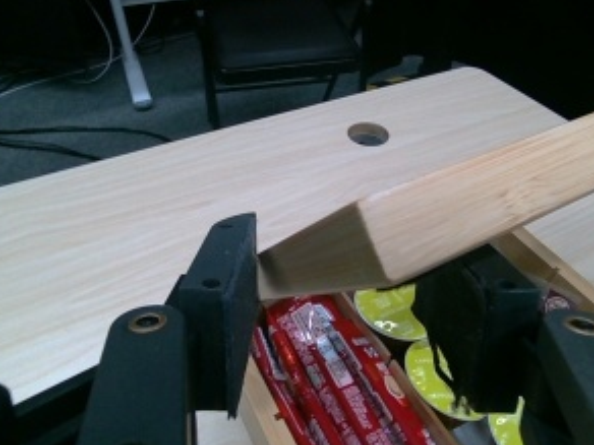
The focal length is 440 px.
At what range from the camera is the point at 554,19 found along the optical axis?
1187 millimetres

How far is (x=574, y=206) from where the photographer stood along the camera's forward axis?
44.2 cm

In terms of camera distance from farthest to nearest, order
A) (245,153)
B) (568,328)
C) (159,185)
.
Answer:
1. (245,153)
2. (159,185)
3. (568,328)

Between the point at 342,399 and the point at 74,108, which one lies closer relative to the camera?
the point at 342,399

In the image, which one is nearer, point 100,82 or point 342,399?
point 342,399

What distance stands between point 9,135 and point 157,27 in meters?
0.913

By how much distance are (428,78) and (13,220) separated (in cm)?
54.7

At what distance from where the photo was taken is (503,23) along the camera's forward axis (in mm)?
1387

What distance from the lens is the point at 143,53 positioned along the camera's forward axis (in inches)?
81.82

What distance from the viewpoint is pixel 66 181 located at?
458mm

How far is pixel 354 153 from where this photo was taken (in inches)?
19.77

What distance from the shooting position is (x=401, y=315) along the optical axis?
10.27 inches

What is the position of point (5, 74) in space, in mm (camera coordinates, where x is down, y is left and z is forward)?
(-637, 1250, 1894)

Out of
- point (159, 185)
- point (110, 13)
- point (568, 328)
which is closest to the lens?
point (568, 328)

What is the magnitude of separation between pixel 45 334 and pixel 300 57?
982 mm

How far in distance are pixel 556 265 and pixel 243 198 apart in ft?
0.917

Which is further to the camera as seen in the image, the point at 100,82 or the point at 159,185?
the point at 100,82

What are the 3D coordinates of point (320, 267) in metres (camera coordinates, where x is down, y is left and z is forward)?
(0.009, -0.005, 0.087)

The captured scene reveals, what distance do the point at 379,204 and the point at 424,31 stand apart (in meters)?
1.812

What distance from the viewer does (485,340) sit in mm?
75

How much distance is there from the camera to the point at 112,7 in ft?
5.742

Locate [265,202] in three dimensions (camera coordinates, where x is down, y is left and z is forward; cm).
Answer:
(-2.0, 3.1, 44.1)

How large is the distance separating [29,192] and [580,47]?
4.155 feet
